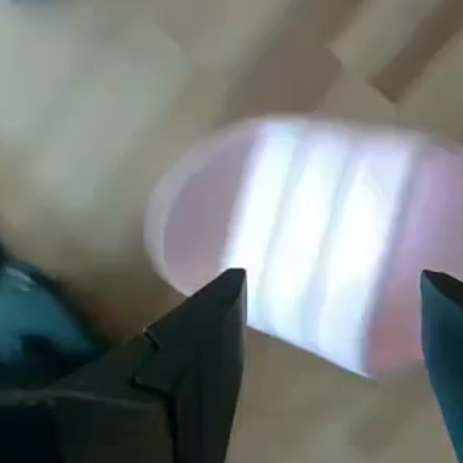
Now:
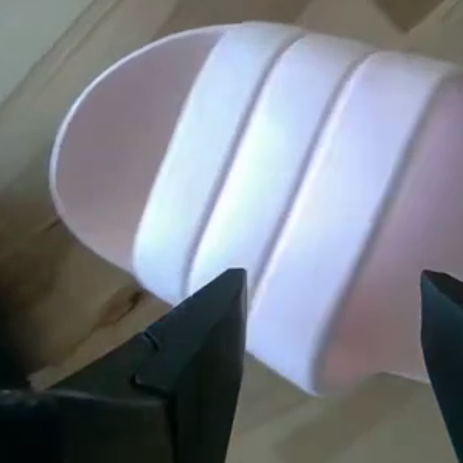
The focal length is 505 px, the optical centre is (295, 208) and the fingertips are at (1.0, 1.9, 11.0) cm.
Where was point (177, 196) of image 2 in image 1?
[244, 250]
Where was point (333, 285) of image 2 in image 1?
[364, 299]
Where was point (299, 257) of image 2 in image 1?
[335, 284]
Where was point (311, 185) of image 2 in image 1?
[337, 233]
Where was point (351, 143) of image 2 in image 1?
[362, 198]
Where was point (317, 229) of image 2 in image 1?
[346, 263]
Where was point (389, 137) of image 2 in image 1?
[388, 191]
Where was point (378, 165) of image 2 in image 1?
[383, 212]
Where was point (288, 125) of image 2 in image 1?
[315, 192]
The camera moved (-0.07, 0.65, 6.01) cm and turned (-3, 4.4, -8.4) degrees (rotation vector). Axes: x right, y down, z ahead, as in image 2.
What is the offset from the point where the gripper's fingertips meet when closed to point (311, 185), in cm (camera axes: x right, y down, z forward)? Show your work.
Match in image 1: (337, 233)
Lens distortion: small
With the camera's turn undone = (337, 233) rotated by (3, -4.4, 8.4) degrees = (296, 210)
Disparity in y = 210 - 185 = 25 px
Pixels from centre = 210 - 208 = 2 px
Depth = (focal length * move down - pixels from centre * move ahead) / disparity = (505 * 0.65 - 2 * 6.01) / 25 = (328.25 - 12.02) / 25 = 316.23 / 25 = 12.6 cm
Right of the camera = (x - centre x) * depth / focal length = (311 - 295) * 12.6 / 505 = 0.4 cm
Down from the camera = (y - centre y) * depth / focal length = (185 - 208) * 12.6 / 505 = -0.6 cm
Offset = (right, down, depth) - fingertips = (0.4, -0.6, 12.6) - (1.0, 1.9, 11.0) = (-0.6, -2.5, 1.6) cm
Would closing now pinch that exact spot? no
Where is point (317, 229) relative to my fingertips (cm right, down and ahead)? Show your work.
Match in image 1: (346, 263)
Lens distortion: small, but the shift is too small to rely on once the turn is undone
Depth ≈ 12.8 cm
Right of the camera = (x - centre x) * depth / focal length = (317 - 295) * 12.8 / 505 = 0.6 cm
Down from the camera = (y - centre y) * depth / focal length = (229 - 208) * 12.8 / 505 = 0.5 cm
Offset = (right, down, depth) - fingertips = (0.6, 0.5, 12.8) - (1.0, 1.9, 11.0) = (-0.4, -1.4, 1.8) cm
Would closing now pinch that exact spot? no
